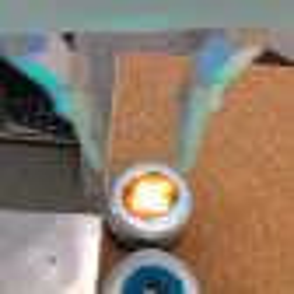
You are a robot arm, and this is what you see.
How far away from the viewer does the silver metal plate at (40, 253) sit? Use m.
0.70 m
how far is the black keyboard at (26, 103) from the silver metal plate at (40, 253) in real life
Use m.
1.16 m
